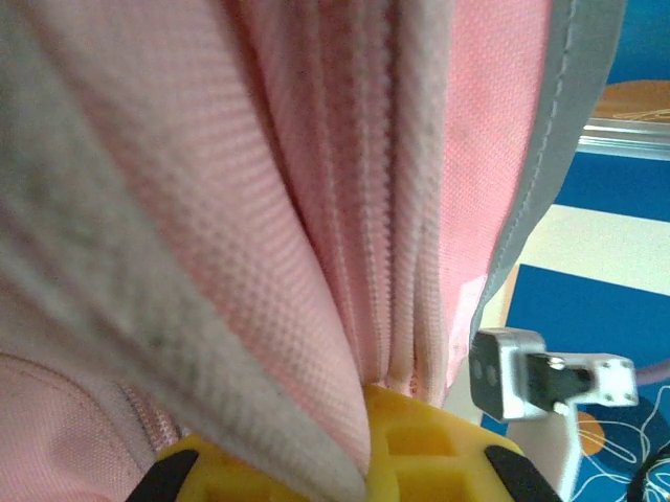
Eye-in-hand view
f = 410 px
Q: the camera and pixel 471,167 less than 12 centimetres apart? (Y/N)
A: Y.
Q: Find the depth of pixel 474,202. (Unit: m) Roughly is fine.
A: 0.08 metres.
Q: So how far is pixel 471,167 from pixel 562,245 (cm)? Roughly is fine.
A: 68 centimetres.
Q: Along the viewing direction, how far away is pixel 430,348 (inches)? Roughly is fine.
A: 3 inches.
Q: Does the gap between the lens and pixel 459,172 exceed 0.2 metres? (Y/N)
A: N.
